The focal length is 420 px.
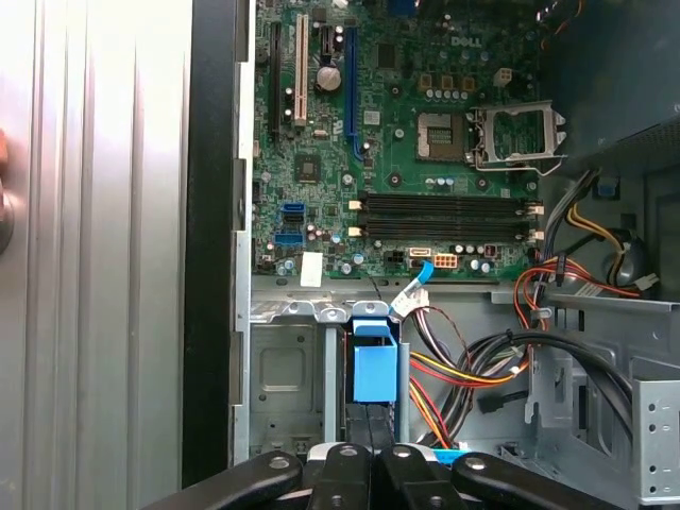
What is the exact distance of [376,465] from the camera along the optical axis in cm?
11.5

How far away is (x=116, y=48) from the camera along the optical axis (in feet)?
1.143

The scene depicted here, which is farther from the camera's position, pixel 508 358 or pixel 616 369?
pixel 508 358

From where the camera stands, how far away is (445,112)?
1.163 feet

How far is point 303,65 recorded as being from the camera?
336 millimetres

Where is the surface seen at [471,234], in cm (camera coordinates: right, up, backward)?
(10.8, 2.2, -34.7)

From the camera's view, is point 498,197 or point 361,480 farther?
point 498,197

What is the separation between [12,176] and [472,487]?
0.400 metres

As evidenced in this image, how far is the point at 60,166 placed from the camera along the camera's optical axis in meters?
0.342

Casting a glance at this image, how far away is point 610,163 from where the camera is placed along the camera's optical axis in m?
0.329

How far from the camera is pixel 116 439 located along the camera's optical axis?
341 mm

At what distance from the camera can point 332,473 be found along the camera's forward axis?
0.327 ft

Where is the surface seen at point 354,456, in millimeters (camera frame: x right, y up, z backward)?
(4, -52, -111)

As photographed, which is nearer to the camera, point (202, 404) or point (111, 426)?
point (202, 404)

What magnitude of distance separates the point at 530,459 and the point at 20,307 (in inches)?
17.33

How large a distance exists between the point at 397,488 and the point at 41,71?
0.414 m

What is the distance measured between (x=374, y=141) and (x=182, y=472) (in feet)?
0.897

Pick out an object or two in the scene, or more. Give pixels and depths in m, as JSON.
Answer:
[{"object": "disk", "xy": [374, 370], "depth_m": 0.200}]
